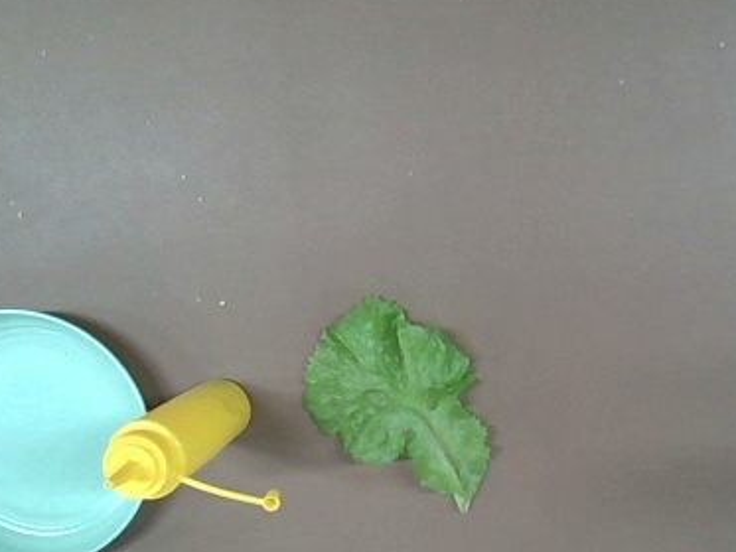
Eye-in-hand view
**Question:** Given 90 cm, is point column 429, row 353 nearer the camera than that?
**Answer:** Yes.

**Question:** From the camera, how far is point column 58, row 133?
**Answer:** I'd estimate 58.7 cm.

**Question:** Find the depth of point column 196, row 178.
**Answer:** I'd say 57.5 cm.

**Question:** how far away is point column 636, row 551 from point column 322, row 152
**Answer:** I'd say 37.5 cm.

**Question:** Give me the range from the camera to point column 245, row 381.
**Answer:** About 57.9 cm.

